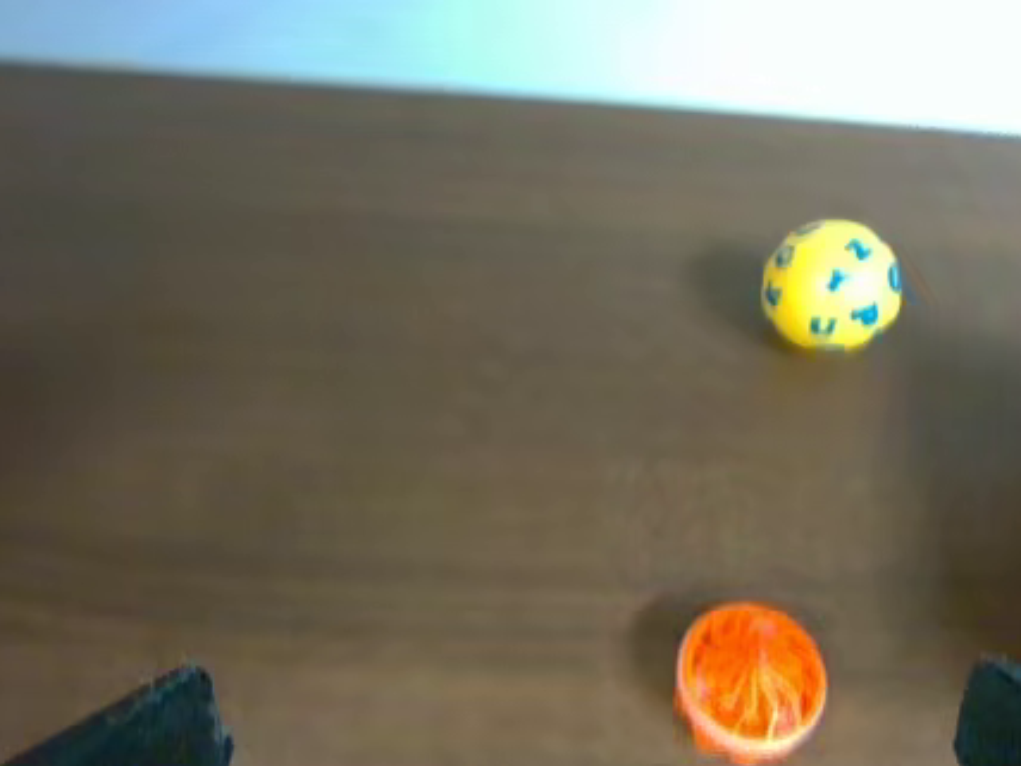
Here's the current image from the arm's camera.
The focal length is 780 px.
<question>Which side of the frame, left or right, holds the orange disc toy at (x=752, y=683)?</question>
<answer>Right.</answer>
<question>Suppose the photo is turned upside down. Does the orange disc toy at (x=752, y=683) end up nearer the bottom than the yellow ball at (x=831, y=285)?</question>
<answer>No.</answer>
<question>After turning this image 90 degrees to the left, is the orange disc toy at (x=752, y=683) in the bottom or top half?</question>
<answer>Top.</answer>
